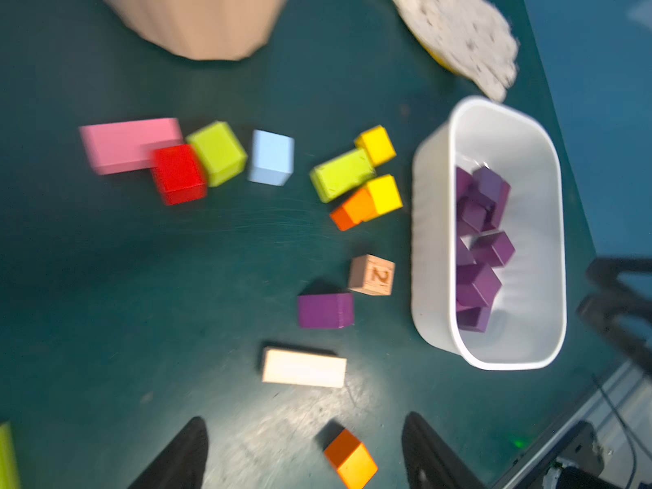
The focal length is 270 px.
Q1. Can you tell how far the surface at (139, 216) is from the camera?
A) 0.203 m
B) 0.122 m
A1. A

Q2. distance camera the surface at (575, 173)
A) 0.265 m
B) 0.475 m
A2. B

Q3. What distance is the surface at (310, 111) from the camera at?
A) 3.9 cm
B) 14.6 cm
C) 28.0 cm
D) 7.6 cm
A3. C

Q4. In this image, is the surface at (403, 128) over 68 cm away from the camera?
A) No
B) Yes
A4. A

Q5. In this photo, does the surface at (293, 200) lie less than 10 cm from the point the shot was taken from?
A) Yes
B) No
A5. B

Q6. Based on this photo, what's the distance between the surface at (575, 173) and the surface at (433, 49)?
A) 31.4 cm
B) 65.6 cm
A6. A

